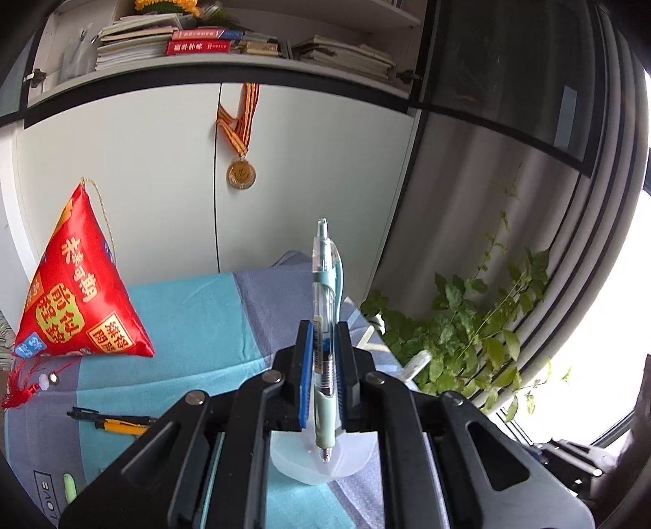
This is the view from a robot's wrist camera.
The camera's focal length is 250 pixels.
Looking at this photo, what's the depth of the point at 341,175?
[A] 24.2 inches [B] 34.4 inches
A
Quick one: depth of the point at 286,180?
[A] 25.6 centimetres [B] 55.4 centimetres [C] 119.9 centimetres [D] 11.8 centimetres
B
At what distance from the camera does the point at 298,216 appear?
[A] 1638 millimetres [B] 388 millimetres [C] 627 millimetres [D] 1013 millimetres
C
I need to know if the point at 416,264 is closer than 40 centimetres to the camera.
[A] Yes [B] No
B
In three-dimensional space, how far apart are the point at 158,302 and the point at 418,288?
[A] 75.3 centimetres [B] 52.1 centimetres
A
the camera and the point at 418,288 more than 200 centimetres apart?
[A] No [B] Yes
A
